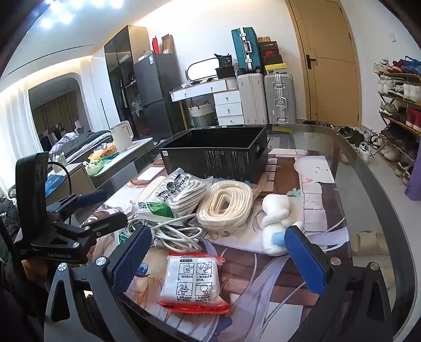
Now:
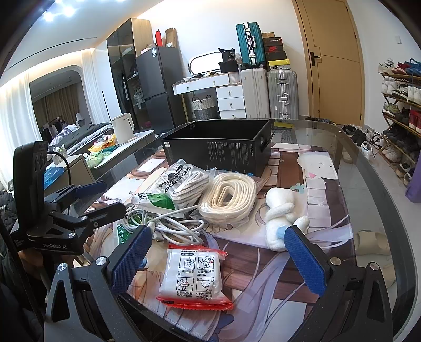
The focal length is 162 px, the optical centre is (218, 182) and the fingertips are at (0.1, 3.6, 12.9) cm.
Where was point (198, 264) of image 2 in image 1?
[197, 270]
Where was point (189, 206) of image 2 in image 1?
[187, 214]
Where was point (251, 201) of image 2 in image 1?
[247, 207]
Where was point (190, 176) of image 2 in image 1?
[188, 185]
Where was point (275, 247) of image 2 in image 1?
[271, 252]
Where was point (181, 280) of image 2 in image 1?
[181, 285]
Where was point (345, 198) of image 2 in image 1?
[341, 201]
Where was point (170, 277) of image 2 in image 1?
[170, 283]
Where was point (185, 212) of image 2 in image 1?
[184, 220]
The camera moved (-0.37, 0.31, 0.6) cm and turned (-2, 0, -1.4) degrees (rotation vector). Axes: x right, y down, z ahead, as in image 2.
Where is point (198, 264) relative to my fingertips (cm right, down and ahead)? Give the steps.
Same point in image 1: (197, 270)
Lens distortion: too large to triangulate
Depth ≈ 12.3 cm
Right of the camera ≈ -1.7 cm
Down from the camera ≈ 6.9 cm
From the fingertips = (right, down, depth) - fingertips = (-1.7, 6.9, 12.3) - (0.1, 3.6, 12.9) = (-1.8, 3.3, -0.6) cm
Between the fingers? no
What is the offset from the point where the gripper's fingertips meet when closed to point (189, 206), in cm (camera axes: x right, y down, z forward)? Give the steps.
Same point in image 1: (187, 214)
Lens distortion: small
Without the rotation = (187, 214) rotated by (2, 0, 1.4) degrees = (186, 207)
Disparity in x = 186 - 189 = -3 px, too small to triangulate
Depth ≈ 18.3 cm
Right of the camera = (x - centre x) * depth / focal length = (189 - 218) * 18.3 / 162 = -3.3 cm
Down from the camera = (y - centre y) * depth / focal length = (206 - 182) * 18.3 / 162 = 2.7 cm
From the fingertips = (right, down, depth) - fingertips = (-3.3, 2.7, 18.3) - (0.1, 3.6, 12.9) = (-3.4, -0.9, 5.4) cm
Between the fingers? no
